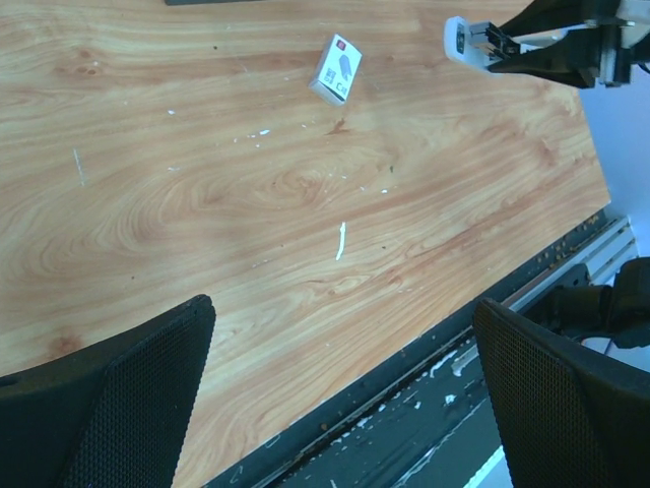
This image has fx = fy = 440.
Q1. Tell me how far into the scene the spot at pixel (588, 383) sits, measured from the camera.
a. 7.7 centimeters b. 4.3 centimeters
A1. a

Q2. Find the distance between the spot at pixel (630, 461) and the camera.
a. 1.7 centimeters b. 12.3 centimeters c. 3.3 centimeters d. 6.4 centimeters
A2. d

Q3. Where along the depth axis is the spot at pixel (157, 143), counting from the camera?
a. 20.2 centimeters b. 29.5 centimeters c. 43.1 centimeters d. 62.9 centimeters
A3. b

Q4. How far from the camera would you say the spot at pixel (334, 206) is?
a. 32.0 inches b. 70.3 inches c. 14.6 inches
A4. c

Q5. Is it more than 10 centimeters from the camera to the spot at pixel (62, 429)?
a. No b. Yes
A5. a

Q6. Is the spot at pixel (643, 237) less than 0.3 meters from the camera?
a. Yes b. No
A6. b

